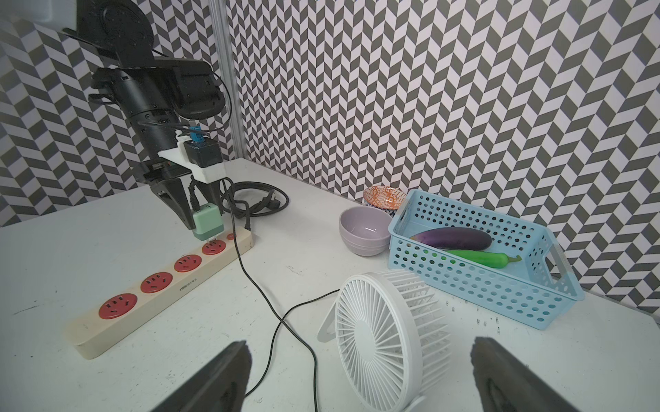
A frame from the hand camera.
open gripper how much for the cream power strip at x=189, y=285, in cm? Roughly is fine.
around 5 centimeters
What is the depth value of the cream power strip at x=189, y=285, in cm? Roughly is fine.
around 36 centimeters
